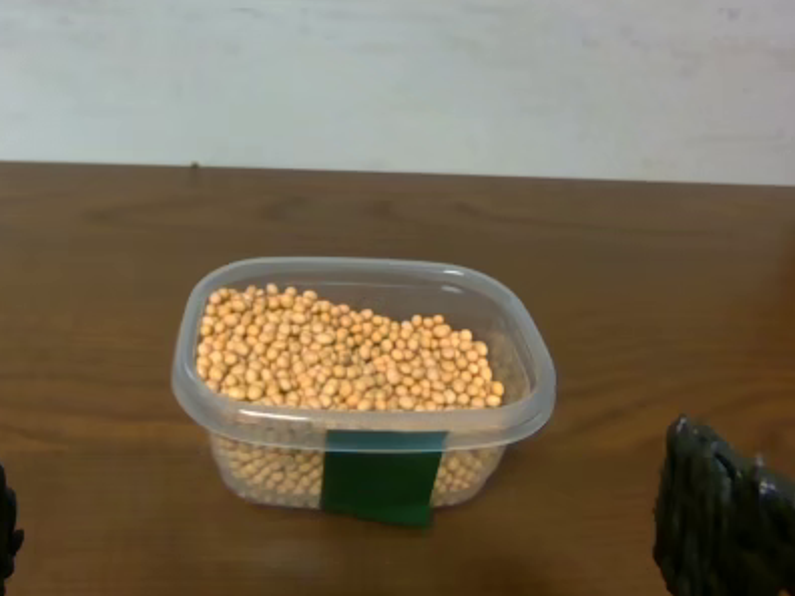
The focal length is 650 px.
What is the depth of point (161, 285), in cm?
43.6
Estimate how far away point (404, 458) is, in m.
0.25
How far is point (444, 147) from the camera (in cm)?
61.5
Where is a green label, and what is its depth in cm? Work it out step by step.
Position in the image: (376, 484)
Edges: (323, 469), (433, 479)
Size in the image = √((433 - 323)² + (479 - 469)²) = 110 px
Real size ≈ 4.6 cm
Depth = focal length × real size / size in the image = 650 × 4.6 / 110 = 27.2 cm
